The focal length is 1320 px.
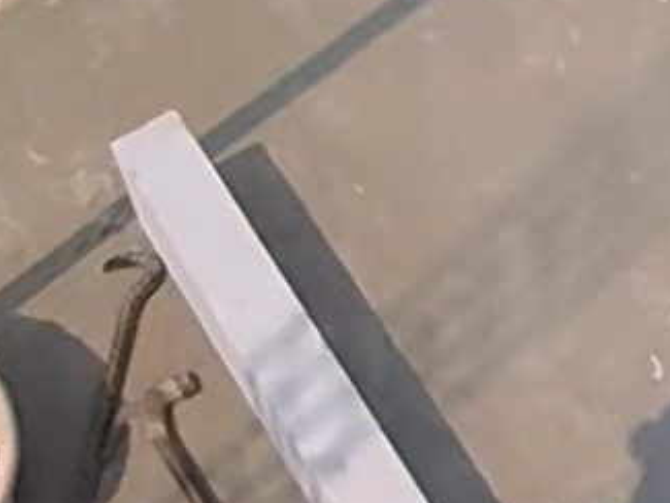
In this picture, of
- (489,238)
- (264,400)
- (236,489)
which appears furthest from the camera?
(489,238)

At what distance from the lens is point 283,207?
1.495 meters

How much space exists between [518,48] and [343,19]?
0.214 m

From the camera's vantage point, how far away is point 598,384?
4.646 ft

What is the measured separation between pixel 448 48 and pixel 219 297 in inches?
20.83

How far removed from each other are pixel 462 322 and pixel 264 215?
0.826ft

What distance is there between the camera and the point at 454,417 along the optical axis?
55.76 inches

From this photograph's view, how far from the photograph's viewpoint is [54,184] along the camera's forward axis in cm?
153.0

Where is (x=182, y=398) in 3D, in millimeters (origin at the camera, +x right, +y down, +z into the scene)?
(-164, 158, 1400)

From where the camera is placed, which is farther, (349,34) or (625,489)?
(349,34)

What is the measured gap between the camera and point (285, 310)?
1.221 metres

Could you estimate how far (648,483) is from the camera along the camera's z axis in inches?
53.70

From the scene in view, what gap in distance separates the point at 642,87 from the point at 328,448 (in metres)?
0.653

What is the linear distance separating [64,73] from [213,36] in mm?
183

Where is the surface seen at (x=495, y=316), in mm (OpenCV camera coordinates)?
(176, 72, 1451)

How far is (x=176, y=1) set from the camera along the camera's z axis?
5.259 feet

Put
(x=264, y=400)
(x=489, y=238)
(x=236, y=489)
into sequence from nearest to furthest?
(x=264, y=400), (x=236, y=489), (x=489, y=238)

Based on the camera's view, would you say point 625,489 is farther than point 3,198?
No

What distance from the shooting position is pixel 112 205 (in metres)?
1.516

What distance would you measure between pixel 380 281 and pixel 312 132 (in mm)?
210

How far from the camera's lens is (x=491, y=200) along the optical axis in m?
1.512

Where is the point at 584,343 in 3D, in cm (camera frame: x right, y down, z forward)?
(27.2, 10.1, 144.1)

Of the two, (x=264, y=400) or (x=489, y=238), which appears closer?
(x=264, y=400)
